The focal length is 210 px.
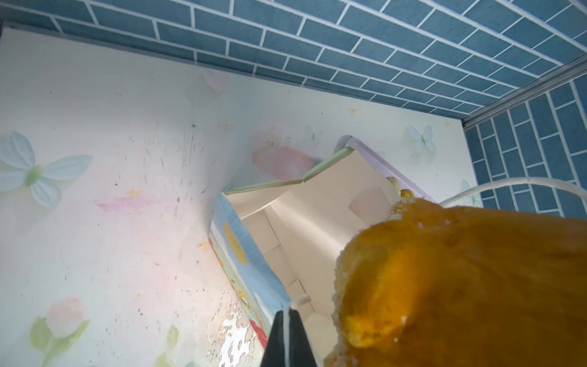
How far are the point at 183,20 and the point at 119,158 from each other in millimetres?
251

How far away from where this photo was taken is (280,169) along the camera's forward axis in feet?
1.435

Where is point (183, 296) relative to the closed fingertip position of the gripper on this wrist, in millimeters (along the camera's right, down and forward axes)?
(-164, 94, 240)

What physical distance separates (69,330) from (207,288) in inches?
7.09

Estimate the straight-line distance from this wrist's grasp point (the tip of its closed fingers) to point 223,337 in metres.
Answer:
0.312

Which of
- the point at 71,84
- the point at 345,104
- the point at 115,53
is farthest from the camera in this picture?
the point at 345,104

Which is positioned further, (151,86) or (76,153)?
(151,86)

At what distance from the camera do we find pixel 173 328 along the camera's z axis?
32.2cm

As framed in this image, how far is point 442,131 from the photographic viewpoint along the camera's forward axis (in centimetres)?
65.5

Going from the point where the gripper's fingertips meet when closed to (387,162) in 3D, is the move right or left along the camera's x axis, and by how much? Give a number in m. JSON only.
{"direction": "right", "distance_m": 0.270}

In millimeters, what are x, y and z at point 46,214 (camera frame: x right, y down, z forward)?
(-348, 17, 298)

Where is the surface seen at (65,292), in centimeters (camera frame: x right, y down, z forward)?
(-30.9, 11.9, 28.8)

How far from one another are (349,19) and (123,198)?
1.605 feet

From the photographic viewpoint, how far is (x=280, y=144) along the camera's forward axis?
45.0cm

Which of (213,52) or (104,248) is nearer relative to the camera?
(104,248)

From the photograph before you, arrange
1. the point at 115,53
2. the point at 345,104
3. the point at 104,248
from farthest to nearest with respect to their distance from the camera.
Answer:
1. the point at 345,104
2. the point at 115,53
3. the point at 104,248

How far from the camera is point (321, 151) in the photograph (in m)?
0.484

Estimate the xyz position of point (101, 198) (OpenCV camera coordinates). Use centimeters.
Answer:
(-29.1, -0.4, 32.4)

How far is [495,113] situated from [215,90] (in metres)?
0.860

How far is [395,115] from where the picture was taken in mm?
598

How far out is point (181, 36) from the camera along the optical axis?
0.390 m

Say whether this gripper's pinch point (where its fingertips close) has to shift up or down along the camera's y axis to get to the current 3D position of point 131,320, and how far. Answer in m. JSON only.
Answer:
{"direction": "down", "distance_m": 0.115}

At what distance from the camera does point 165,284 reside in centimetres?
32.9

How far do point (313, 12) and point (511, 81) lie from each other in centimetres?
61.1

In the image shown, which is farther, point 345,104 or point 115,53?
point 345,104

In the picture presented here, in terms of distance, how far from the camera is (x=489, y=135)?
696 mm

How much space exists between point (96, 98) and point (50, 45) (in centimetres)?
10.6
